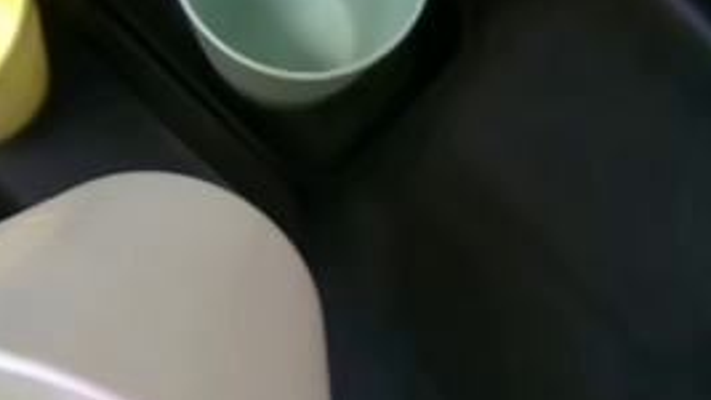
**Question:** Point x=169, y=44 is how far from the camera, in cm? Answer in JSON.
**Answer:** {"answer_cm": 30.3}

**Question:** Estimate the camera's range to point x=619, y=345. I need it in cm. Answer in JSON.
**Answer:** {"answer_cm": 33.9}

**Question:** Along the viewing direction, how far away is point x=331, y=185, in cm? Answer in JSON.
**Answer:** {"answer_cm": 33.2}

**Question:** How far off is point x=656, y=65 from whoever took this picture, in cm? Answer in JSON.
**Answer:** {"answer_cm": 35.6}

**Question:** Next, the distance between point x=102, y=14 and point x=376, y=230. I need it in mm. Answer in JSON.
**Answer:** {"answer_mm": 124}

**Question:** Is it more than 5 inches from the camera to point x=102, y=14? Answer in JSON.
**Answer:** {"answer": true}

